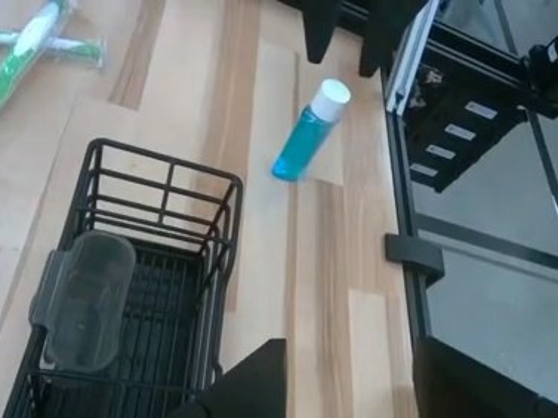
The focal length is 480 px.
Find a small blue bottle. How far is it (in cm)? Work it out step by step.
Position in the image: (310, 128)
Opposite edges: (279, 178), (341, 83)
Span in the image = sqrt((341 - 279)**2 + (178 - 83)**2) = 113 px
Real span ~ 9.1 cm
Distance from the camera = focal length * real span / span in the image = 480 * 9.1 / 113 = 38.7 cm
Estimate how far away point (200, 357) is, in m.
0.285
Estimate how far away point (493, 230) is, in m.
1.897
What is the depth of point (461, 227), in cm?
182.4
